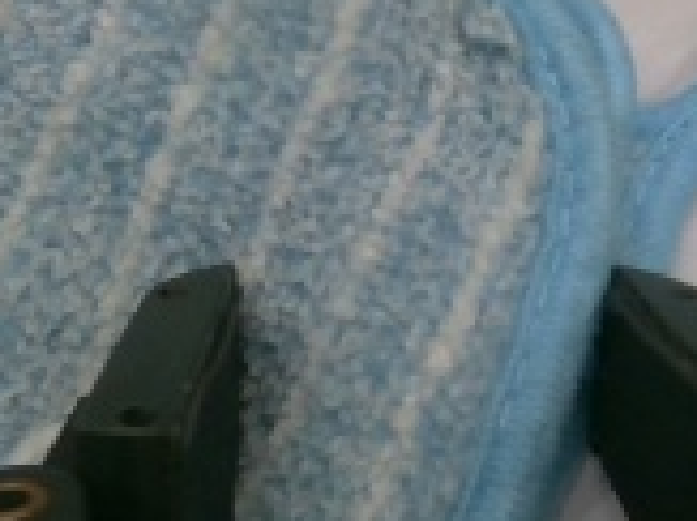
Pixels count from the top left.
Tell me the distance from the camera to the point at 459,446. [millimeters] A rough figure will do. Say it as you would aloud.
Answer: Eighty-three millimetres
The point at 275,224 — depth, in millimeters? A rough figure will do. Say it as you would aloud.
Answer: Ninety-four millimetres
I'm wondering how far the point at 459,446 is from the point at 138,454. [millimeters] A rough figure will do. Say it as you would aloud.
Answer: Thirty-one millimetres
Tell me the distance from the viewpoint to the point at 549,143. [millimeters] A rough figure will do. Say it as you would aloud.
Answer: Ninety-four millimetres
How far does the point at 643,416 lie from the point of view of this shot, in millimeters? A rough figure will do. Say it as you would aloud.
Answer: Eighty-two millimetres
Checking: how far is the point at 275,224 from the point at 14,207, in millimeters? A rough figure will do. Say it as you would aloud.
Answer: Twenty-seven millimetres
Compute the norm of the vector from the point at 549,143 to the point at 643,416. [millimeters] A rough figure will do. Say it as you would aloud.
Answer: Twenty-nine millimetres
